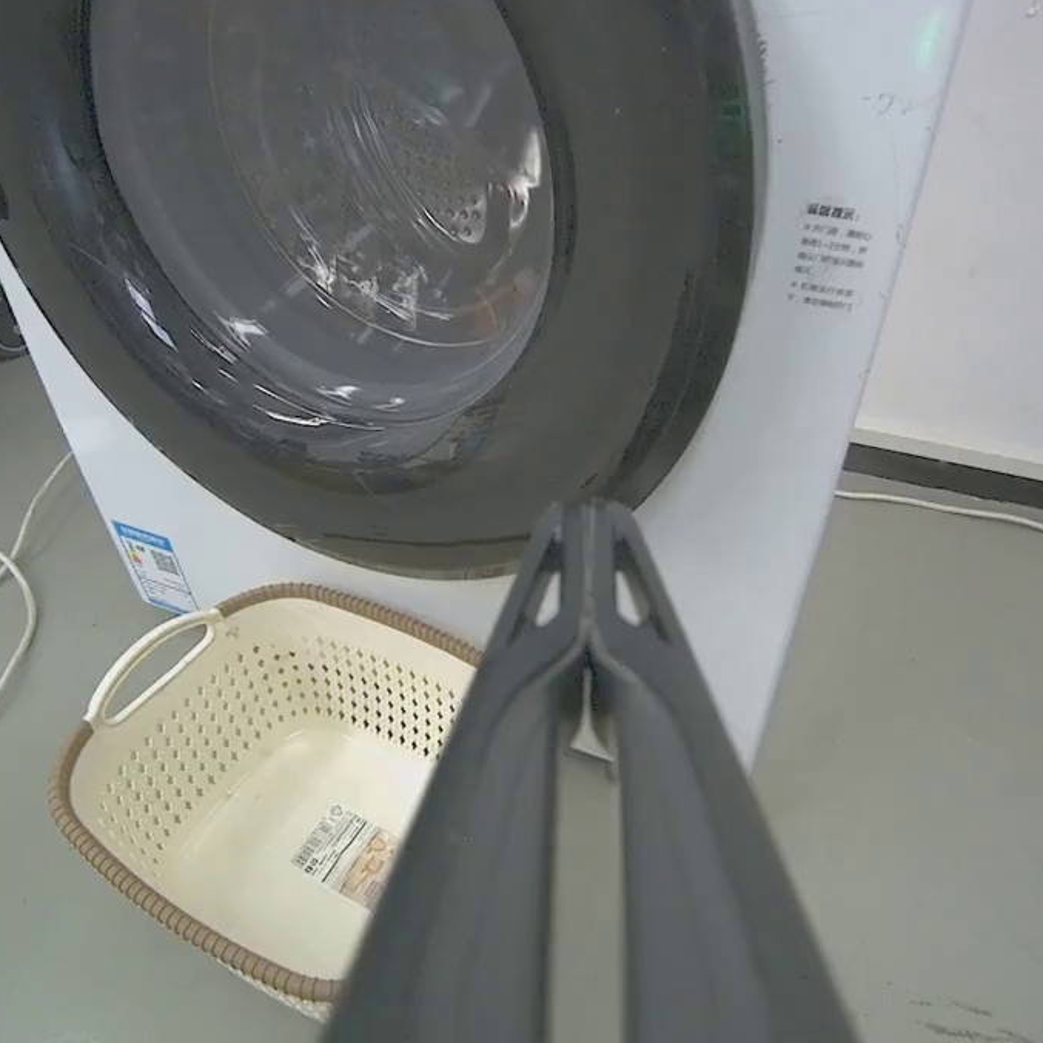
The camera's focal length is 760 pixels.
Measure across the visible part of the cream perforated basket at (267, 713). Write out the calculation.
Physical size ≈ 25.7 cm
Endpoints: (175, 931), (320, 589)
Size in pixels = √((320 - 175)² + (931 - 589)²) = 371 px
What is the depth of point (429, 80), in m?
0.387
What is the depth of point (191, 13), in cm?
40.6
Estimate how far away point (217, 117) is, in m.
0.447
